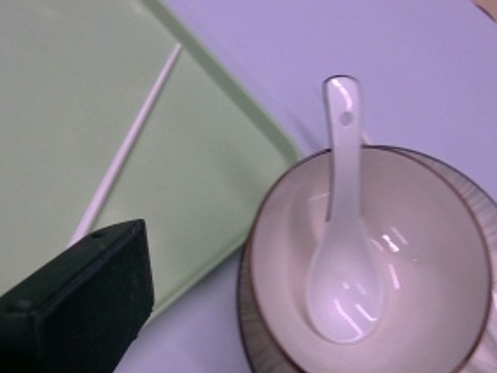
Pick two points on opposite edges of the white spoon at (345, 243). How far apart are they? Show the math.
Actual size ≈ 13.5 cm
Edges: (345, 77), (345, 342)
Size in the image = 342 − 77 = 265 px
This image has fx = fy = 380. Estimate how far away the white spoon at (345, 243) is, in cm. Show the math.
Depth = focal length × actual size ÷ size in the image = 380 × 13.5 ÷ 265 = 19.4 cm
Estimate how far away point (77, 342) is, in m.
0.062
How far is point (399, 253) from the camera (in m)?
0.212
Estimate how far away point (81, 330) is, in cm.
6.3
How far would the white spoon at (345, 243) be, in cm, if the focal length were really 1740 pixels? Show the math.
Depth = focal length × actual size ÷ size in the image = 1740 × 13.5 ÷ 265 = 88.6 cm
